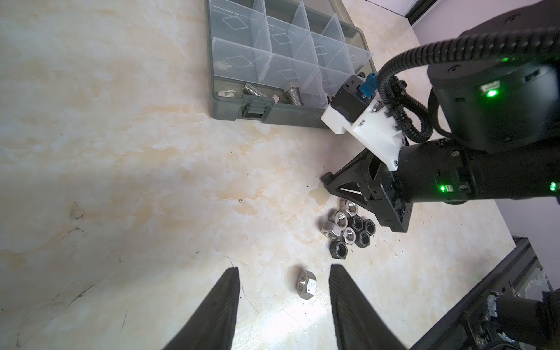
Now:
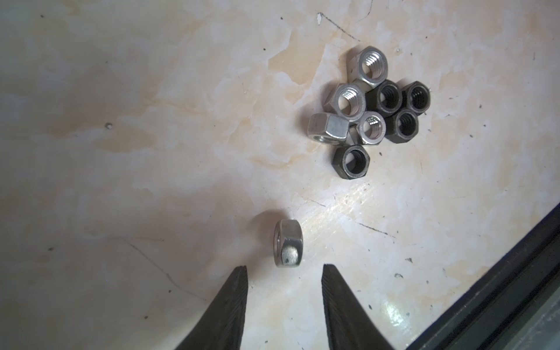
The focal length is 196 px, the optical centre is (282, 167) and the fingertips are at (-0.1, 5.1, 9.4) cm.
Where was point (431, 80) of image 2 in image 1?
[376, 221]
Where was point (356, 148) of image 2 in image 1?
[342, 243]
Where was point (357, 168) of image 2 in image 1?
[341, 254]
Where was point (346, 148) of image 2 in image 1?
[337, 242]
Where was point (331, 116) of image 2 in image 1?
[334, 224]
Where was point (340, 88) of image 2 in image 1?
[337, 212]
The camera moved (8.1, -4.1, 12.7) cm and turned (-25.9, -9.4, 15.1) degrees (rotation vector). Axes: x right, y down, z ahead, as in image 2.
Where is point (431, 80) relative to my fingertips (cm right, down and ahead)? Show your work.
Same point in image 1: (376, 221)
Lens distortion: small, but non-square pixels can throw off triangulation
Depth ≈ 15.5 cm
Right of the camera ≈ 11.8 cm
Down from the camera ≈ -6.4 cm
Offset = (right, down, depth) - fingertips = (11.8, -6.4, 15.5) - (-0.1, 5.1, 9.4) = (11.9, -11.5, 6.1) cm
Would the fingertips close on that exact spot? no
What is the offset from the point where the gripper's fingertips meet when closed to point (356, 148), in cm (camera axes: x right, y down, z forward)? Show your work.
Same point in image 1: (342, 243)
Lens distortion: small
With the camera's turn undone = (342, 243) rotated by (25.9, 9.4, -15.1) degrees = (382, 131)
Parallax in x = 382 - 356 = 26 px
Pixels from centre = 382 - 282 = 100 px
Depth = (focal length * move right - pixels from centre * move ahead) / parallax = (196 * 8.1 - 100 * 12.7) / 26 = (1587.6 - 1270) / 26 = 317.6 / 26 = 12.2 cm
Right of the camera = (x - centre x) * depth / focal length = (356 - 282) * 12.2 / 196 = 4.6 cm
Down from the camera = (y - centre y) * depth / focal length = (148 - 167) * 12.2 / 196 = -1.2 cm
Offset = (right, down, depth) - fingertips = (4.6, -1.2, 12.2) - (-0.1, 5.1, 9.4) = (4.7, -6.3, 2.8) cm
Would the fingertips close on that exact spot? no
